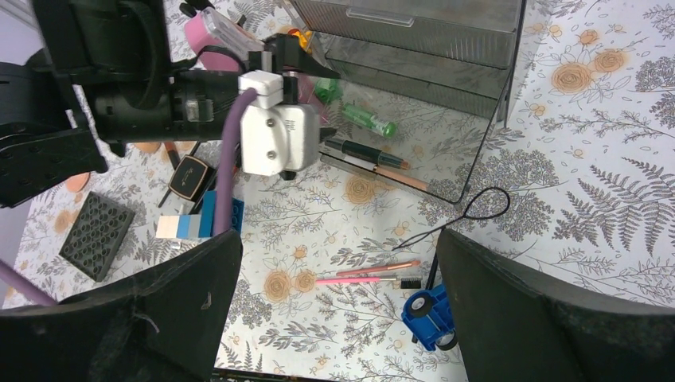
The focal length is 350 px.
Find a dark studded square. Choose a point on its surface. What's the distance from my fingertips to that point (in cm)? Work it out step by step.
Where the fingertips would meet: at (339, 237), depth ≈ 14.9 cm
Dark studded square: at (102, 224), depth ≈ 60.7 cm
Ahead = object depth - fingertip depth = 60.7 - 14.9 = 45.8 cm
Right of the fingertips ≈ -42.4 cm
Down from the fingertips ≈ 3.5 cm
Straight-line distance = √(ahead² + right² + down²) = √(45.8² + (-42.4)² + 3.5²) = 62.5 cm
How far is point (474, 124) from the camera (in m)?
0.423
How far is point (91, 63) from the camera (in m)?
0.211
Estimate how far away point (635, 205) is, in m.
0.342
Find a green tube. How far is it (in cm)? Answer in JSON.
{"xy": [359, 115], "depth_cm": 46.3}
